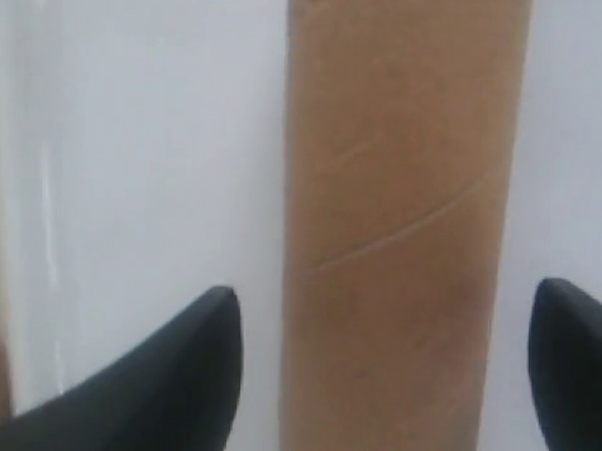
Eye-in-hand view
how much to move the arm left or right and up or down so it lines up with the tube at (406, 168)
Answer in cm.
Answer: right 0.2 cm, then up 3.7 cm
